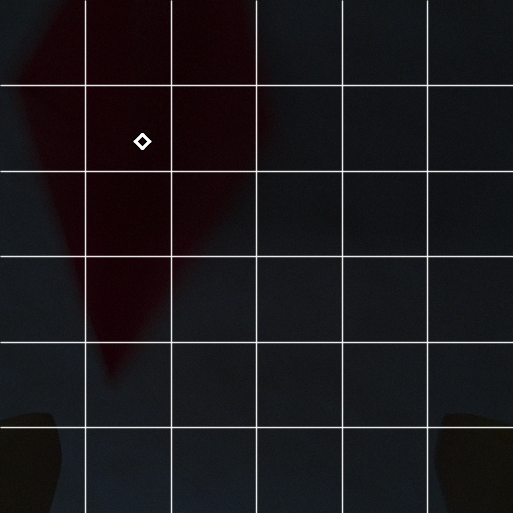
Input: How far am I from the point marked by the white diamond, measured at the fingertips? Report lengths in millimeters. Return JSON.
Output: {"value_mm": 168}
